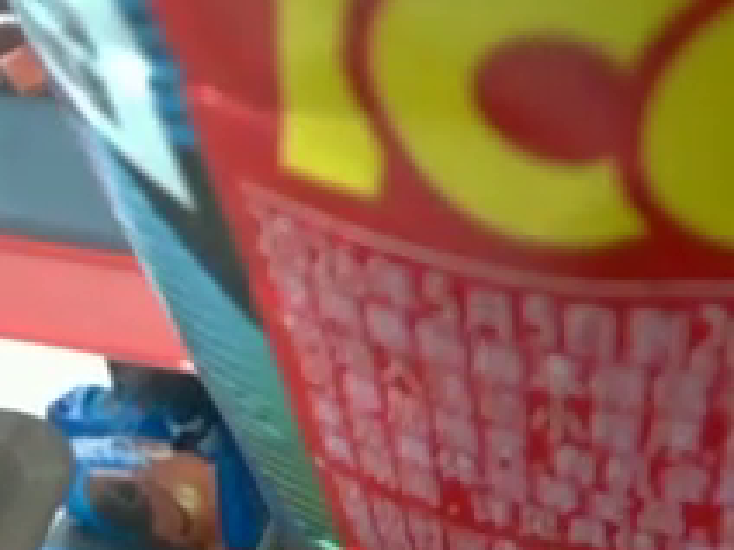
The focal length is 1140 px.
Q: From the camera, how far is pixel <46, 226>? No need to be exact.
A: 44 centimetres
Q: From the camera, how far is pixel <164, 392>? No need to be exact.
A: 77 centimetres
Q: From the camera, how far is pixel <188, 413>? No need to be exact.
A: 76 centimetres
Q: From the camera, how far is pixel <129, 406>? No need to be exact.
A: 77 centimetres
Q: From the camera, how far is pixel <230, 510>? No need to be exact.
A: 73 centimetres
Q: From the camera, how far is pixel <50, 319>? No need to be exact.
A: 44 centimetres
